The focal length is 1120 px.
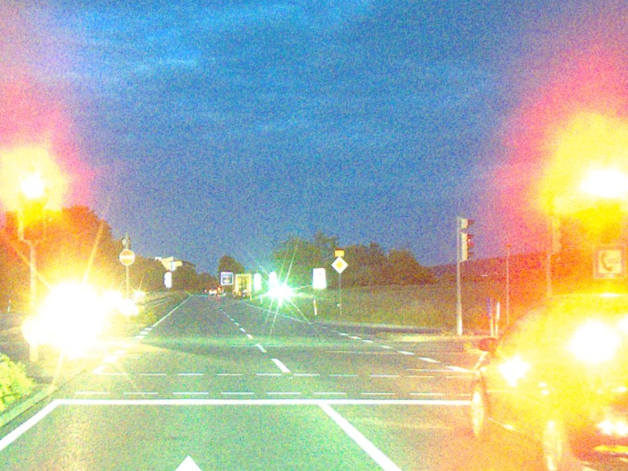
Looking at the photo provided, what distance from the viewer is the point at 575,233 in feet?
70.3

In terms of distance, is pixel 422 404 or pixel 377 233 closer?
pixel 422 404

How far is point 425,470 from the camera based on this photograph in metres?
9.48

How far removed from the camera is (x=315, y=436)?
452 inches

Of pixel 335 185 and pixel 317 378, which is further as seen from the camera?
pixel 335 185

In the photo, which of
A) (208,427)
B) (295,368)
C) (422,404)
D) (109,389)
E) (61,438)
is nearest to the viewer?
(61,438)

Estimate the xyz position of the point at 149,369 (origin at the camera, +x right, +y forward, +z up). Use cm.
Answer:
(-313, 2101, -243)

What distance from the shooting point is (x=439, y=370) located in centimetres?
2213

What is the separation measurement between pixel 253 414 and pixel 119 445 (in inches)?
123

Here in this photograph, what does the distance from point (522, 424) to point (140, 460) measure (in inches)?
136

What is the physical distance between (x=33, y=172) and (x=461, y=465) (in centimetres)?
1312

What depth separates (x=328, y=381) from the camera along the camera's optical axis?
18282mm

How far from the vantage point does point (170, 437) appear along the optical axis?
11201 mm

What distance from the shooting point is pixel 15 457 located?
9643 mm

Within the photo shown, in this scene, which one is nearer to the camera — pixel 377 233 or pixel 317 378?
pixel 317 378

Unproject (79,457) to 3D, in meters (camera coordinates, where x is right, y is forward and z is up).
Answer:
(-2.10, 9.83, -1.90)

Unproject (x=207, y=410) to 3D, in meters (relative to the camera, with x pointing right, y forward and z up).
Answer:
(-1.32, 13.73, -2.07)

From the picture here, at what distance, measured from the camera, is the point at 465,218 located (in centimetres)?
3694

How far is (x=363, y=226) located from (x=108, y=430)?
45.3m

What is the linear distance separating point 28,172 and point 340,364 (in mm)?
7295

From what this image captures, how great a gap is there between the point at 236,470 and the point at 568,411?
273cm

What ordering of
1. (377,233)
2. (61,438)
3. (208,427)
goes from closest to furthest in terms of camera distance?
1. (61,438)
2. (208,427)
3. (377,233)

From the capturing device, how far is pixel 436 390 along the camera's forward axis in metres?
17.1
